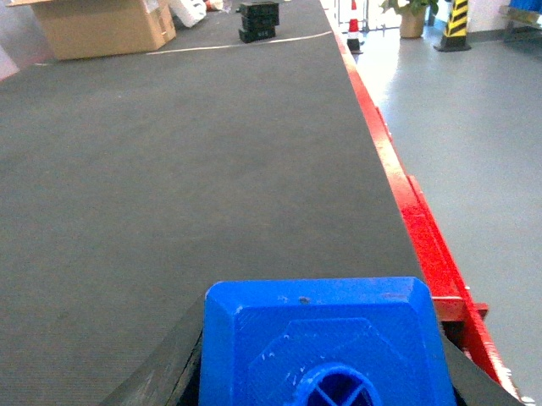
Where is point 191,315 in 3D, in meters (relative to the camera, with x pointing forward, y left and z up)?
(0.081, 0.020, -0.024)

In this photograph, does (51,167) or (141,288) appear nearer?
(141,288)

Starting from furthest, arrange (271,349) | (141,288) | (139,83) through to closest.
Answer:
1. (139,83)
2. (141,288)
3. (271,349)

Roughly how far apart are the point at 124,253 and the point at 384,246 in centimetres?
32.7

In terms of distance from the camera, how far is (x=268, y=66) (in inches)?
41.58

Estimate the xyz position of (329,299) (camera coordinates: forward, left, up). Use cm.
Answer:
(6.5, -1.0, -1.7)

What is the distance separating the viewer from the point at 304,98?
32.26 inches

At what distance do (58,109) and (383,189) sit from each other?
926mm

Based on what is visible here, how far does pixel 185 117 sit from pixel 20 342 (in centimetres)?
57.7

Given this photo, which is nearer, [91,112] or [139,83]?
[91,112]

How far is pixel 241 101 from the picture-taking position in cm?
85.0

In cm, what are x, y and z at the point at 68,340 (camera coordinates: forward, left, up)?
(34.2, 21.2, -13.0)

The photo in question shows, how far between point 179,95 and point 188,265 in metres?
0.672

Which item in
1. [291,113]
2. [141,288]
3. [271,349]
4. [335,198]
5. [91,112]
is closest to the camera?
[271,349]

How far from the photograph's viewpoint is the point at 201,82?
3.297 feet

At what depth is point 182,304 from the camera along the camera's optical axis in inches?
14.41

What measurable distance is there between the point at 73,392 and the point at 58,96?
1.047m

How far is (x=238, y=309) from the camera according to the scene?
6.2 centimetres

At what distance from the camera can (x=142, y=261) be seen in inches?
16.69

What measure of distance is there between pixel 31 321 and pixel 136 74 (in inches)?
39.40

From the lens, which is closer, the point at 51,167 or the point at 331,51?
the point at 51,167

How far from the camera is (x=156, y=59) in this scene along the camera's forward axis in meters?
1.303

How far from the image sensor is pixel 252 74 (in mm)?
1012
